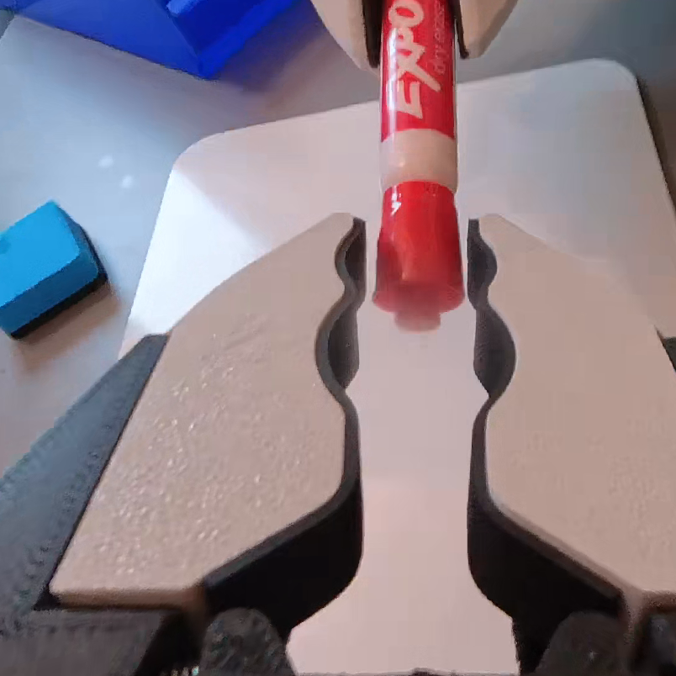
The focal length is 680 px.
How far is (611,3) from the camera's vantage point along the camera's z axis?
0.316m

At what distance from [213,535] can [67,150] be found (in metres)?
0.374

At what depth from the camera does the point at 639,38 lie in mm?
297

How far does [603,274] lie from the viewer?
24.0 cm

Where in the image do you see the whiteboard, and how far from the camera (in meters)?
(555,143), 0.280 meters

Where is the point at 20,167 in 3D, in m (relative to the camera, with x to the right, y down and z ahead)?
(-0.178, -0.100, 0.402)

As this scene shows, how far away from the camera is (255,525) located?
73 millimetres

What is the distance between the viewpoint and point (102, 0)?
0.379 metres

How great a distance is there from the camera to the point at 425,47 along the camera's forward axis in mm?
141

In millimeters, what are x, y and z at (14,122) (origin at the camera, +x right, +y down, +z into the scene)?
(-195, -136, 430)

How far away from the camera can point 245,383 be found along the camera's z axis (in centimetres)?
9.0

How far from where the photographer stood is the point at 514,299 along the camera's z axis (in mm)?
100
